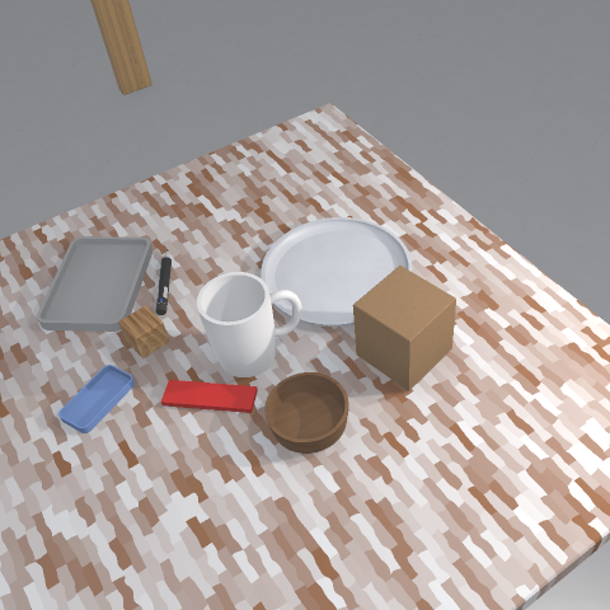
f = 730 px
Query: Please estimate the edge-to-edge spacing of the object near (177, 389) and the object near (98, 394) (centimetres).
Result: 3.8 cm.
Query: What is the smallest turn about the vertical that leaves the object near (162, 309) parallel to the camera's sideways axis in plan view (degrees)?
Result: 87°.
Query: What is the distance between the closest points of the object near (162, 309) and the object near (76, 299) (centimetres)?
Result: 1.8 cm.
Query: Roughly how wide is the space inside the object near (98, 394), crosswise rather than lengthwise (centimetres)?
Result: 3.6 cm.
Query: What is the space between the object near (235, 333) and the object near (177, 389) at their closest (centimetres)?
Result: 1.3 cm.
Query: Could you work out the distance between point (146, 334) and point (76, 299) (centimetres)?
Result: 13.4 cm.
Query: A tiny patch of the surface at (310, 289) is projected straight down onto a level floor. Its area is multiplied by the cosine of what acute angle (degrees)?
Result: 0°.
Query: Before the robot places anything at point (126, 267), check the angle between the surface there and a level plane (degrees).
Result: 0°.
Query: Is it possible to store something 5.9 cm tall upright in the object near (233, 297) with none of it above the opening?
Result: Yes.
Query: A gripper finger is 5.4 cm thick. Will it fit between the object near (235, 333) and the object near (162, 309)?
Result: Yes.
